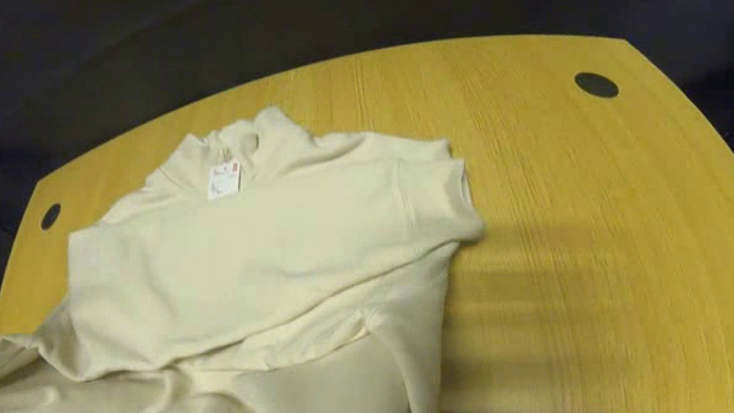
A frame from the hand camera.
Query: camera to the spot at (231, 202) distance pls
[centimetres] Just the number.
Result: 39.1
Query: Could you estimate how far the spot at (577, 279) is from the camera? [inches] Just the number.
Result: 11.2
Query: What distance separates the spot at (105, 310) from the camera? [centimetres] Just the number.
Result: 32.6
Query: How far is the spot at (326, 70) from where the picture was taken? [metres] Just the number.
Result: 0.549
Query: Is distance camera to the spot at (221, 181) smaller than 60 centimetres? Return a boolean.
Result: true
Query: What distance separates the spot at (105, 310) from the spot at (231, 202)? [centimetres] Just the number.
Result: 18.7
